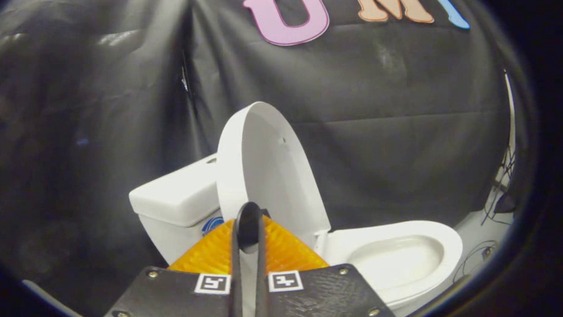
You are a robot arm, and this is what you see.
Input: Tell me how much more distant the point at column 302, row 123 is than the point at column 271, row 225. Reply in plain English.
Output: It's 22.0 inches farther away.
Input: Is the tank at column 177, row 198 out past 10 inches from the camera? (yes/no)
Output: No.
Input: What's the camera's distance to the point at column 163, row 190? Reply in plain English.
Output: It's roughly 7.2 inches from the lens.
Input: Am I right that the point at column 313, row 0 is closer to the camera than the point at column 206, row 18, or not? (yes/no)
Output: Yes.
